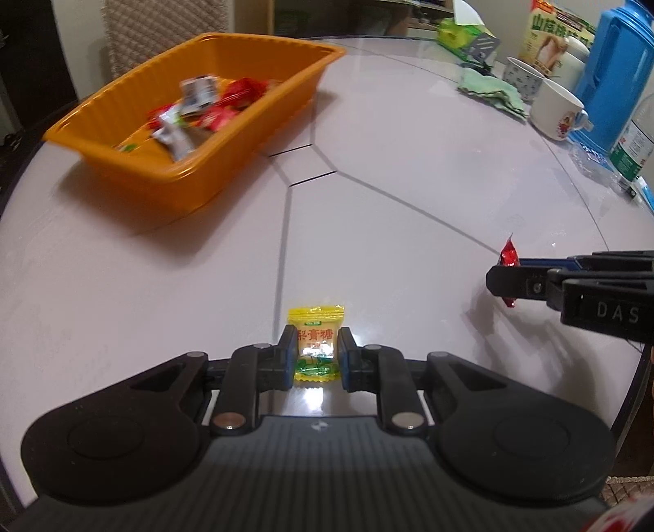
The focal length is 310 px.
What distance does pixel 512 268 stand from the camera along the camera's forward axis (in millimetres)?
149

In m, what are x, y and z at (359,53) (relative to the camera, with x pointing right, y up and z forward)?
(0.073, 0.372, 0.459)

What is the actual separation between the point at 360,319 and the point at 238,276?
84mm

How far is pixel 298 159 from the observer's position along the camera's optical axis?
0.267 m

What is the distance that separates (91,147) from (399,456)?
25.0 centimetres

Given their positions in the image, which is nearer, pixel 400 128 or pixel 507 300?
pixel 507 300

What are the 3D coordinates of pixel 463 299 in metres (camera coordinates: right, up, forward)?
(0.103, -0.029, 0.200)

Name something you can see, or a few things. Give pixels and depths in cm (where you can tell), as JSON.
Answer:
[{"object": "green cloth", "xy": [493, 92], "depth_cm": 37.5}, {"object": "yellow candy packet", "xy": [316, 341], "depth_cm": 15.2}, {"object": "red packet", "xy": [509, 255], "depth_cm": 17.0}, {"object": "blue jug", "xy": [617, 73]}, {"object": "water bottle", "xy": [633, 143]}, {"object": "orange basket", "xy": [229, 135], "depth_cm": 17.3}]

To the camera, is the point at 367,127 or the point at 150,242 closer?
the point at 150,242

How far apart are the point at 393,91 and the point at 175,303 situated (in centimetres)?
37.7

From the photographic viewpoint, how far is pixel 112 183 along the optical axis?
239 millimetres

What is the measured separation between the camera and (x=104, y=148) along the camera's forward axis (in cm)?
16.6

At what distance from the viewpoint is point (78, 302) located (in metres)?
0.173

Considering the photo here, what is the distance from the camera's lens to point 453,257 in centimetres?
21.9

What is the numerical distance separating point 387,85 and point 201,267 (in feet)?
1.188

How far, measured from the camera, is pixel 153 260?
0.199 meters

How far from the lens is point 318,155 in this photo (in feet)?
0.893

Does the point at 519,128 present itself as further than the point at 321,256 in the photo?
Yes
